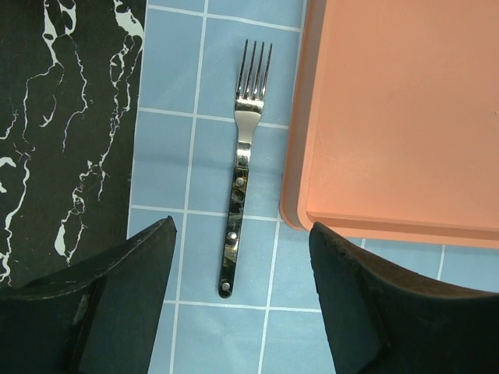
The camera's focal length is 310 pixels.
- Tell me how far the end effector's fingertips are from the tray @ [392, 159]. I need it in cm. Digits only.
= 17.8
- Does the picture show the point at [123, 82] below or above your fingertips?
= above
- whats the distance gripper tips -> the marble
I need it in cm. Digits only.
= 20.7
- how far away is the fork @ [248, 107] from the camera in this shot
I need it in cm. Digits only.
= 25.5
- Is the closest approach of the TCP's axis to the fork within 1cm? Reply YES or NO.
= NO
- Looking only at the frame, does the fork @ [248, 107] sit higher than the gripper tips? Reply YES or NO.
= YES
